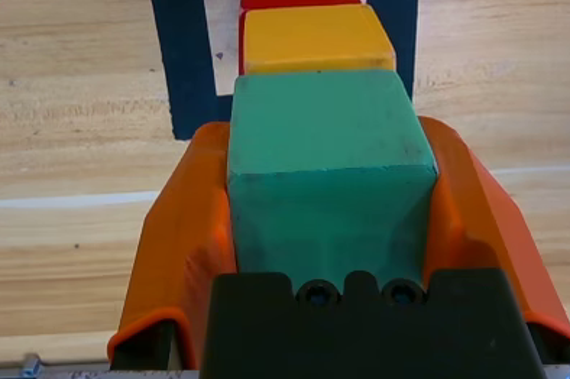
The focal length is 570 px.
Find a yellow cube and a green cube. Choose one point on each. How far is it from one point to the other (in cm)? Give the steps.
Yellow cube: at (317, 39), depth ≈ 15.2 cm
Green cube: at (326, 178), depth ≈ 10.9 cm
Difference in the image plane ≈ 3.2 cm
Depth difference = 15.2 - 10.9 = 4.3 cm
Total distance = √(difference in the image plane² + depth difference²) = √(3.2² + 4.3²) = 5.4 cm
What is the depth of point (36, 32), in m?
0.22
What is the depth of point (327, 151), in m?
0.11
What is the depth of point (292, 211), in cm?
11.3
